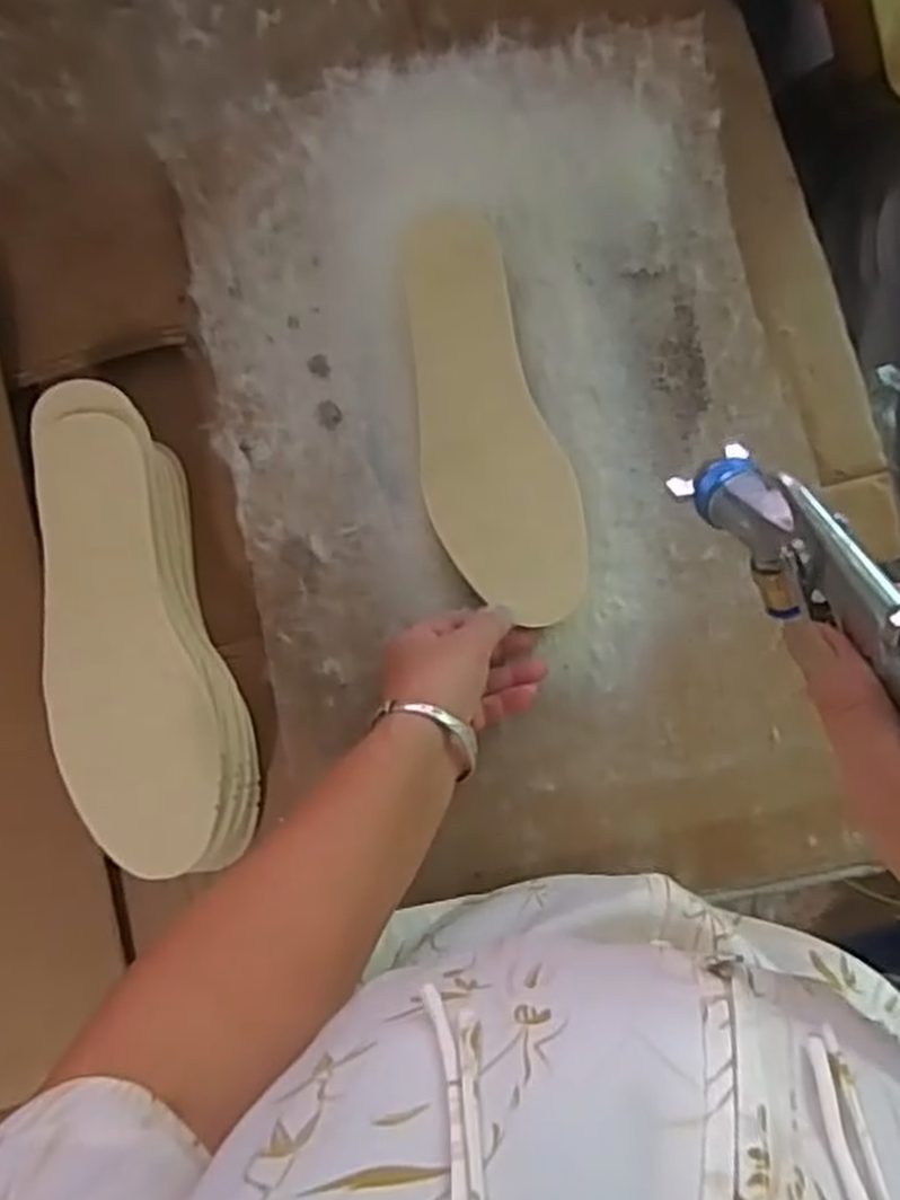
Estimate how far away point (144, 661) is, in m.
0.520
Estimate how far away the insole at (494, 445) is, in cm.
57.0
